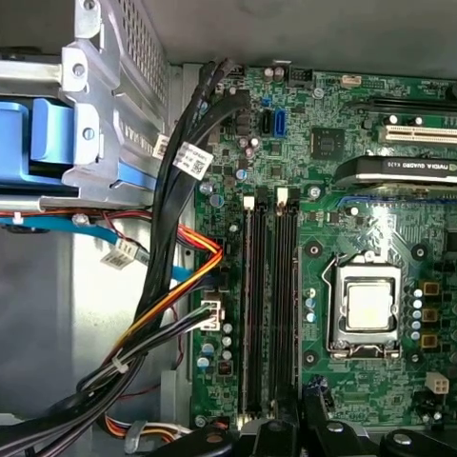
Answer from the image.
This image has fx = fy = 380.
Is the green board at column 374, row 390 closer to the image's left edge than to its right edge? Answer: no
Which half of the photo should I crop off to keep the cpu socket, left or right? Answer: left
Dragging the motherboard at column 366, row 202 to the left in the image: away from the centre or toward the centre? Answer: toward the centre
